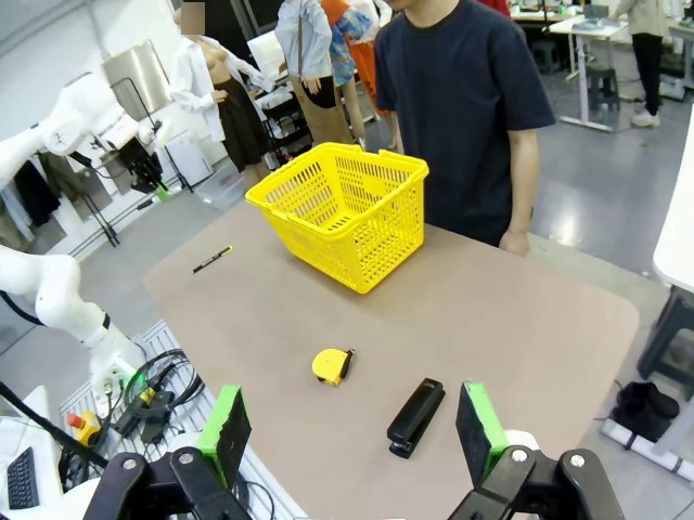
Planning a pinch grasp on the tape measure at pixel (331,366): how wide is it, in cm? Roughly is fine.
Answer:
approximately 6 cm
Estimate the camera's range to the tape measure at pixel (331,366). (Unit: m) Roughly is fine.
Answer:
approximately 0.64 m
